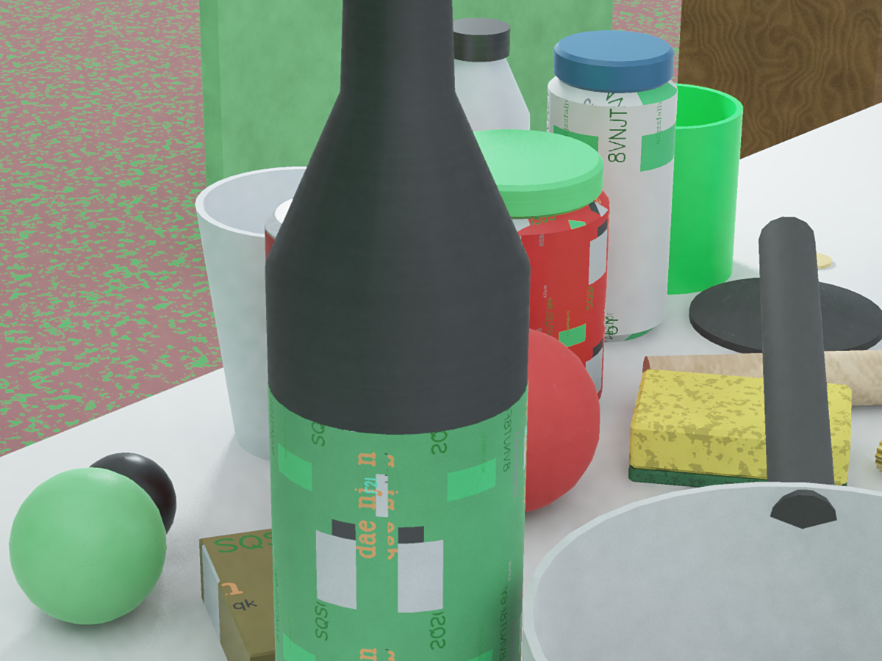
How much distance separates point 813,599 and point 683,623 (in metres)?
0.043

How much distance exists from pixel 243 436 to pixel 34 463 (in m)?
0.088

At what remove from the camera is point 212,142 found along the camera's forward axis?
2.805 metres

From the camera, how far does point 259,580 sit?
77.1 centimetres

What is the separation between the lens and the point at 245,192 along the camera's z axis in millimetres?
928

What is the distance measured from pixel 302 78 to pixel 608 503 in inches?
80.37

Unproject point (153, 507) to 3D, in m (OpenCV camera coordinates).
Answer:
(-0.104, 0.064, 0.785)

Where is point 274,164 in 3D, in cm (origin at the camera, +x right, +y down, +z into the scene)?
(-22.1, -22.0, 287.3)

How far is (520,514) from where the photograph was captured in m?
0.639

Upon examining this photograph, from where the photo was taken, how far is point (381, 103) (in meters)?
0.585

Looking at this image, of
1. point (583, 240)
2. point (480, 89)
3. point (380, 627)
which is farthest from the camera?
point (480, 89)

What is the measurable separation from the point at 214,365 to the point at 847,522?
1.970 meters

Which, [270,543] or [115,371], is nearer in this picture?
[270,543]

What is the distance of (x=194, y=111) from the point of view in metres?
3.544

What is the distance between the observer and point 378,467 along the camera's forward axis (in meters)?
0.604

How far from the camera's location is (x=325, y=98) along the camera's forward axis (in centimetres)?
291.0

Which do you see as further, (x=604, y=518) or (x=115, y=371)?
(x=115, y=371)
